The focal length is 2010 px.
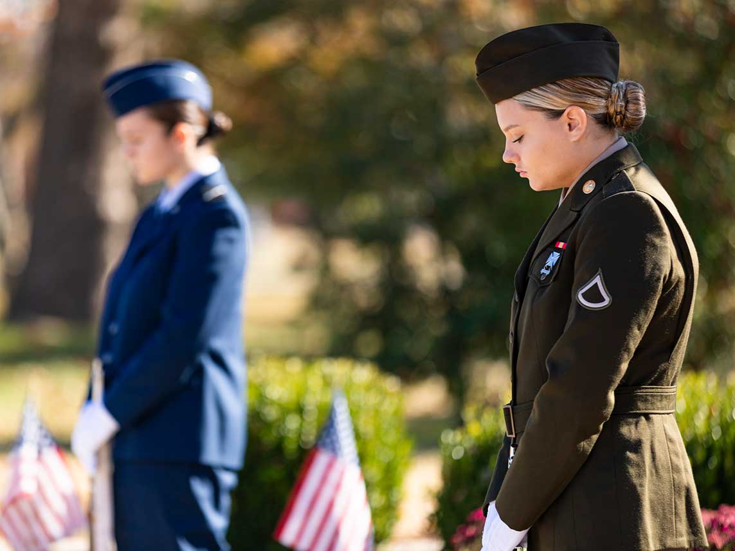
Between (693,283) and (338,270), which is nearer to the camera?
(693,283)

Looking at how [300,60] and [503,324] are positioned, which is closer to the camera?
[503,324]

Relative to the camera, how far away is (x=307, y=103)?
2558cm

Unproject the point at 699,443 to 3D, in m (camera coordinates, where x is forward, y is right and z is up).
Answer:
(7.38, 1.22, -0.62)

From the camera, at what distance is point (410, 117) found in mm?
20032

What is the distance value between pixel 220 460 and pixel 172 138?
118cm

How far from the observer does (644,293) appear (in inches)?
165

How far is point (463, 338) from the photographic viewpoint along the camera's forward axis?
18985mm

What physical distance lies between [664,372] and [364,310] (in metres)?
16.7

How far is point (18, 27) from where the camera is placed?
49365mm

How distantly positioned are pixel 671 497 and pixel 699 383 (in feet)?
13.8

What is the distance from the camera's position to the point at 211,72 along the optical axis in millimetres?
29294

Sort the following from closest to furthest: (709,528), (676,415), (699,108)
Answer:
1. (709,528)
2. (676,415)
3. (699,108)

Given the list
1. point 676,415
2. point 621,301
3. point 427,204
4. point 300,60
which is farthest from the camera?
point 300,60

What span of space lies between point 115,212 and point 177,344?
23.9 metres

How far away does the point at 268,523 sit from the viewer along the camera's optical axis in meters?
10.1

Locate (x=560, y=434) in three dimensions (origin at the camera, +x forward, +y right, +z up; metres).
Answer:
(4.26, 0.41, -0.34)

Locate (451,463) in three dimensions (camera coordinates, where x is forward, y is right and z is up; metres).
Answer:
(8.17, 0.34, -0.76)

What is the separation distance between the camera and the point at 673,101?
645 inches

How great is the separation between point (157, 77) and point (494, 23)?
13.2m

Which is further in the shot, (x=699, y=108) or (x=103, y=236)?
(x=103, y=236)

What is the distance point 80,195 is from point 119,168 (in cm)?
117

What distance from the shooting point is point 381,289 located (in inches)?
816
